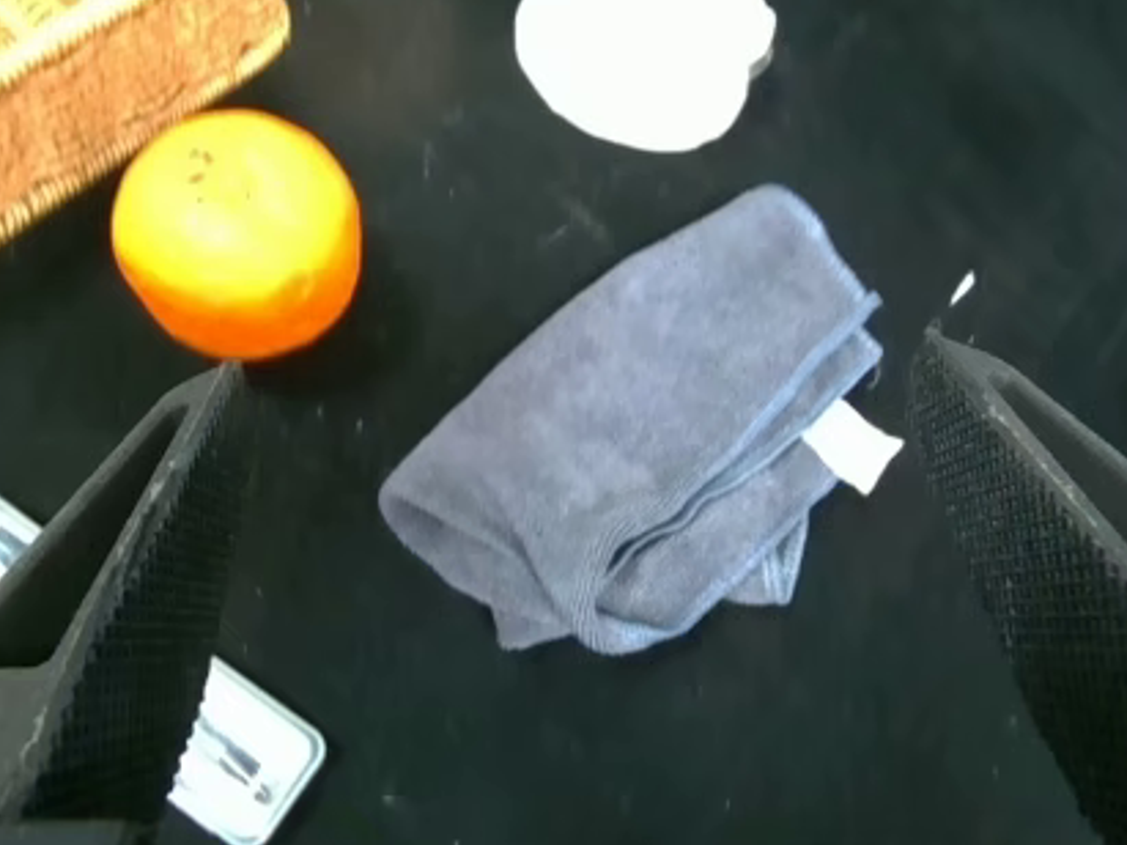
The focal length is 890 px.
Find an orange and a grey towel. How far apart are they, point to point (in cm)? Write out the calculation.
Orange: at (237, 218), depth ≈ 23.5 cm
Grey towel: at (601, 495), depth ≈ 26.6 cm
Offset across the image ≈ 12.6 cm
Depth offset = 26.6 - 23.5 = 3.1 cm
Straight-line distance = √(offset across the image² + depth offset²) = √(12.6² + 3.1²) = 13.0 cm
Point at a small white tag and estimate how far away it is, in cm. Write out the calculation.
Location: (840, 437)
Opposite edges: (815, 421), (884, 469)
Size in the image = √((884 - 815)² + (469 - 421)²) = 84 px
Physical size ≈ 2.9 cm
Depth = focal length · physical size / size in the image = 890 · 2.9 / 84 = 30.7 cm
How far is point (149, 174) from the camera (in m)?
0.238
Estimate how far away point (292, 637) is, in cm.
26.2
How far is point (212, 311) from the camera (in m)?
0.246
